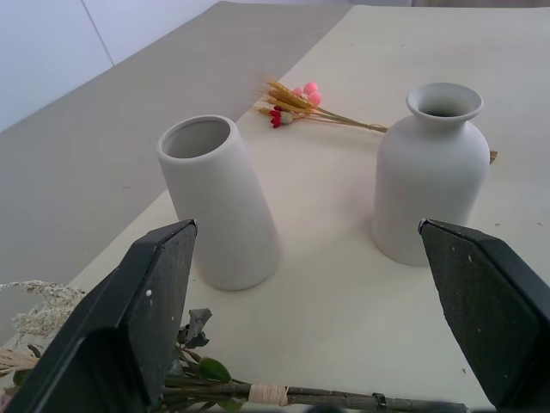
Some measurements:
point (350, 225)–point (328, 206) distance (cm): 3.4
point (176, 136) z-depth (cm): 23.5
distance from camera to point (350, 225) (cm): 33.0
